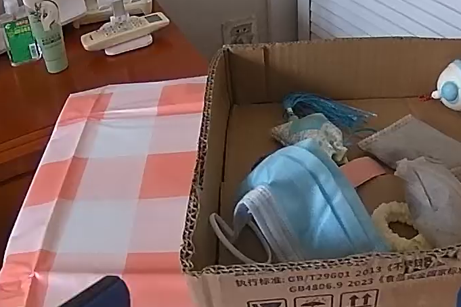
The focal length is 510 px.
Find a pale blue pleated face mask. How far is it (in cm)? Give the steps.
Location: (304, 213)
Opposite edges: (236, 256), (353, 188)
Span in pixels = √((353 − 236)² + (256 − 188)²) = 135 px
Real span ≈ 7.9 cm
Distance = focal length × real span ÷ span in pixels = 510 × 7.9 ÷ 135 = 29.8 cm
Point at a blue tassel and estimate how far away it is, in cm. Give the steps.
Location: (297, 103)
Opposite edges: (283, 100), (365, 121)
Span in pixels = √((365 − 283)² + (121 − 100)²) = 85 px
Real span ≈ 7.4 cm
Distance = focal length × real span ÷ span in pixels = 510 × 7.4 ÷ 85 = 44.4 cm
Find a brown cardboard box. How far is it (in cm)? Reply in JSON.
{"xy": [312, 301], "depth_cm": 25.6}
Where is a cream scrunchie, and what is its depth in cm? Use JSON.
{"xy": [391, 213], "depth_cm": 33.2}
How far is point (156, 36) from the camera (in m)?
0.745
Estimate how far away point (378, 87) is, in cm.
46.3
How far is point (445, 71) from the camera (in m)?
0.438
